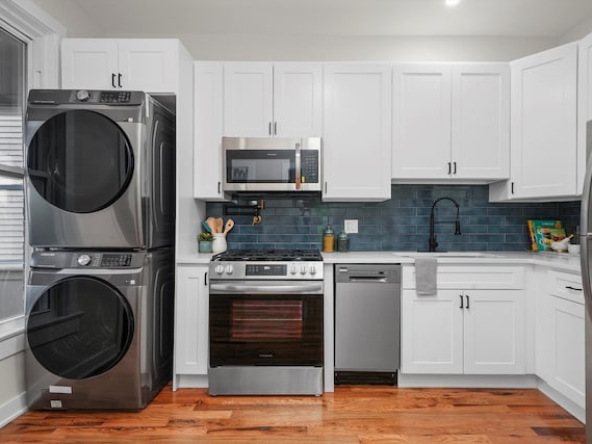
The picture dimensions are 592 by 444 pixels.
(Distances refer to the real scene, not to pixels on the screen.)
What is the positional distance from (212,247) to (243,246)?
12.0 inches

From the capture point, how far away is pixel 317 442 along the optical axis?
2056mm

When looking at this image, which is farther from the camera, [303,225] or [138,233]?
[303,225]

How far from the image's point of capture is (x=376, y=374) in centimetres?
273

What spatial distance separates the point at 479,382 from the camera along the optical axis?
2699mm

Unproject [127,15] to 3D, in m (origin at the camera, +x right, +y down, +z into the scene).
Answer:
(-1.29, -1.58, 3.10)

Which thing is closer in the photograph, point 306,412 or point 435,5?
point 306,412

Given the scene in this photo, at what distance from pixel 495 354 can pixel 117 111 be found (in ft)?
9.34

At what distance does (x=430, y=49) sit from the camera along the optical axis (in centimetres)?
330

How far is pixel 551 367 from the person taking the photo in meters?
2.44

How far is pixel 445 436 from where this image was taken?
6.88 feet

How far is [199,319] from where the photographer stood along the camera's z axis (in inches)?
106

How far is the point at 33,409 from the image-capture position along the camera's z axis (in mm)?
2424

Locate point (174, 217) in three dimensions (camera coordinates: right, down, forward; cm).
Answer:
(-86, -3, 286)

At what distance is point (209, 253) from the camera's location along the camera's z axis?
306 centimetres

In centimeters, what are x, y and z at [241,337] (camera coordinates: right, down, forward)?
(-35, 74, 259)

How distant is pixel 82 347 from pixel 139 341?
0.32 meters

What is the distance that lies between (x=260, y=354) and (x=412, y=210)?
169cm

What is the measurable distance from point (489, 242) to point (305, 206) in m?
1.56

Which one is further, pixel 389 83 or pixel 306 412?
pixel 389 83

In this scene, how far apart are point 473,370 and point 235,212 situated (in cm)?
210
